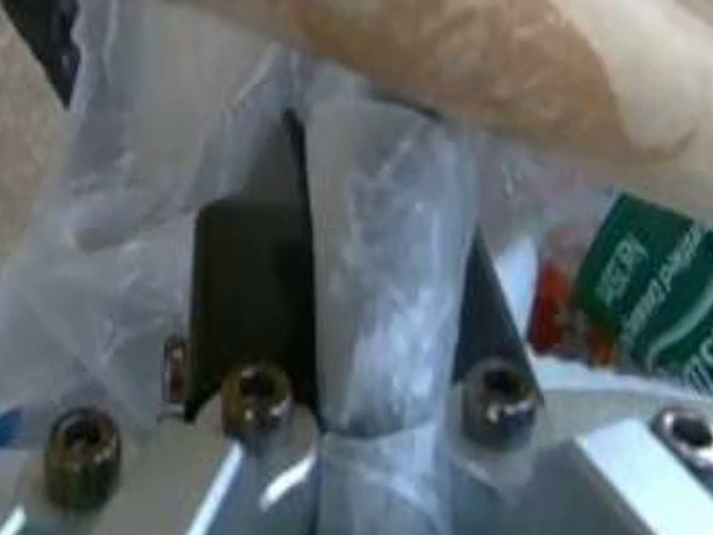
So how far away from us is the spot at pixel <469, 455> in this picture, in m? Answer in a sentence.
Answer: It's roughly 0.103 m from the lens.
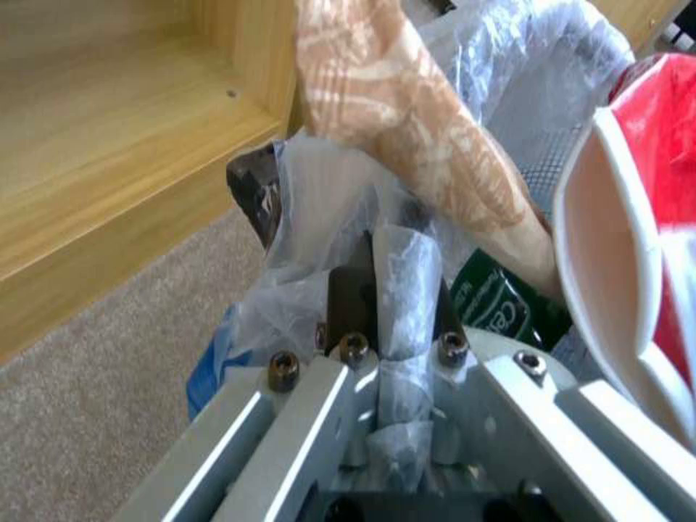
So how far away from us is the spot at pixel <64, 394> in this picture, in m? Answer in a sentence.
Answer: It's roughly 0.347 m from the lens.
